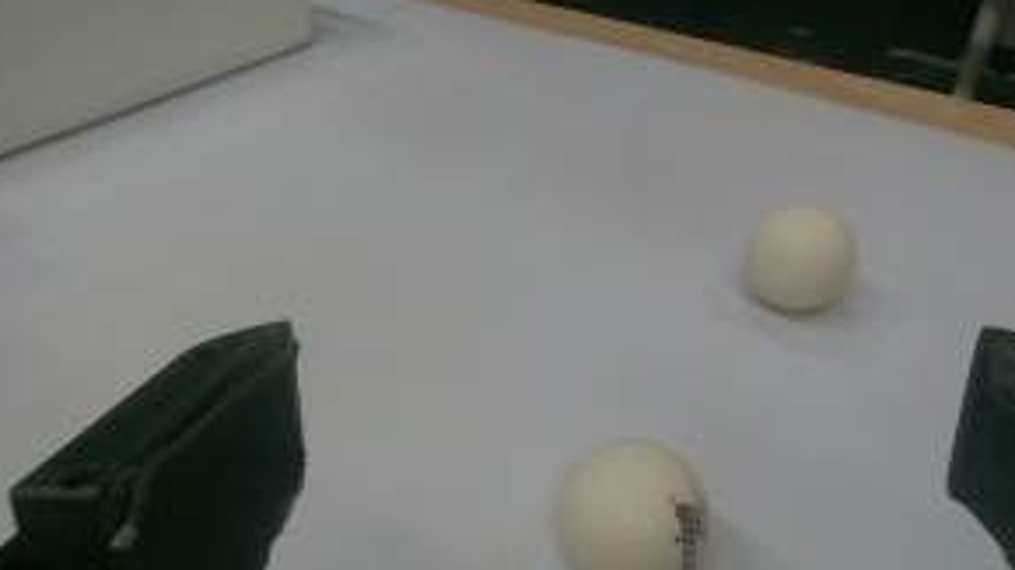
Give me the width of the smaller ball located at (799,253), please. In mm, please.
Answer:
38 millimeters.
